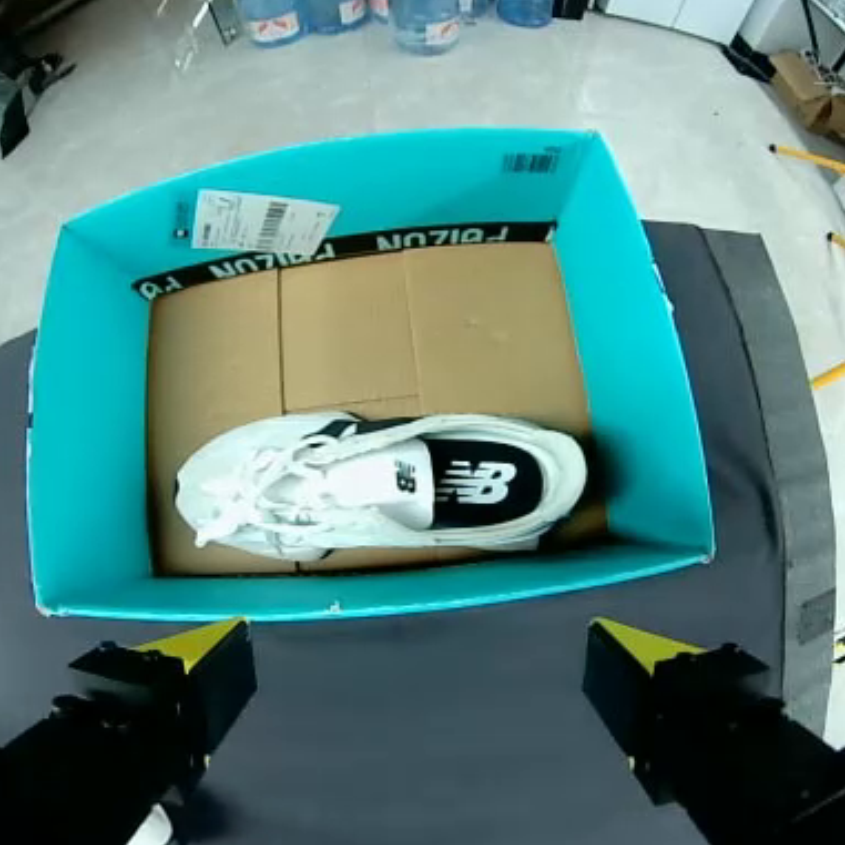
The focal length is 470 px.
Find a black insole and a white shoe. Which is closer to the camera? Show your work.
Black insole: at (484, 482), depth ≈ 31.9 cm
White shoe: at (296, 486), depth ≈ 28.8 cm
Compare the depths: 28.8 < 31.9
Closer to the camera: white shoe
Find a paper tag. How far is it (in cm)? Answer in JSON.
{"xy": [233, 220], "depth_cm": 30.5}
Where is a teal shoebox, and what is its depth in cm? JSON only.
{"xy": [435, 187], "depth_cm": 30.6}
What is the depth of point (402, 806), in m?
0.333
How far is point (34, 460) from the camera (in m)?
0.225
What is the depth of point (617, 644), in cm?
8.8
